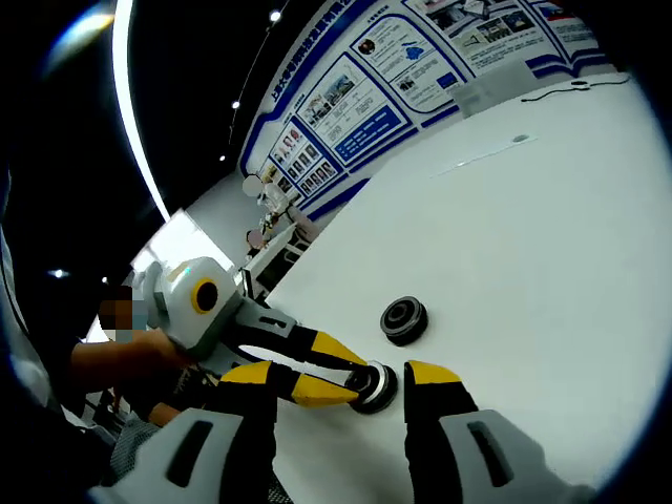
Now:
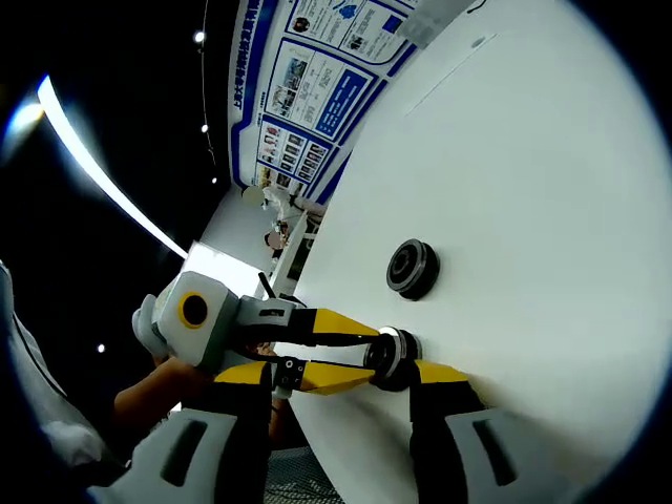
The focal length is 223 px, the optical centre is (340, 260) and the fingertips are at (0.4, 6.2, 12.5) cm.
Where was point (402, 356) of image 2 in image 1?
[383, 387]
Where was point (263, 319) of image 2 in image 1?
[262, 325]
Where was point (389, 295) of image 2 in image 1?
[378, 335]
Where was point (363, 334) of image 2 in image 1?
[354, 362]
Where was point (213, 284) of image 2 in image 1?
[226, 277]
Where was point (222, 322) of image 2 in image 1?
[223, 315]
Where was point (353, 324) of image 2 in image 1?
[347, 352]
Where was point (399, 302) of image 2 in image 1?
[386, 344]
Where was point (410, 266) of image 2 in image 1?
[405, 318]
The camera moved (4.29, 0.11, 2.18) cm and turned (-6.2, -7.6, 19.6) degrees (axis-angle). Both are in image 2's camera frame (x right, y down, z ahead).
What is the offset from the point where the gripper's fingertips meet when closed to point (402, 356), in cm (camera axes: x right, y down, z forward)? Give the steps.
Match in image 1: (383, 387)
Lens distortion: too large to triangulate
Depth by eye: about 12.0 cm
Right of the camera: about 3.7 cm
Down from the camera: about 5.7 cm
From the fingertips = (right, down, depth) - fingertips = (3.7, 5.7, 12.0) - (0.4, 6.2, 12.5) = (3.3, -0.5, -0.5) cm
Between the fingers? maybe
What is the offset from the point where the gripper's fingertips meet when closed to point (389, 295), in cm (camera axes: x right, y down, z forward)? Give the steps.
Match in image 1: (378, 335)
Lens distortion: small
With the camera's turn undone = (378, 335) rotated by (6.2, 7.6, -19.6) degrees = (427, 290)
Shift in x = 427 - 389 = 38 px
Pixels from centre = 427 - 340 = 87 px
Depth = (focal length * move right - pixels from centre * move ahead) / shift = (223 * 4.29 - 87 * 2.18) / 38 = (956.67 - 189.66) / 38 = 767.01 / 38 = 20.2 cm
Right of the camera = (x - centre x) * depth / focal length = (389 - 340) * 20.2 / 223 = 4.4 cm
Down from the camera = (y - centre y) * depth / focal length = (295 - 260) * 20.2 / 223 = 3.2 cm
From the fingertips = (right, down, depth) - fingertips = (4.4, 3.2, 20.2) - (0.4, 6.2, 12.5) = (4.0, -3.0, 7.7) cm
Between the fingers? no
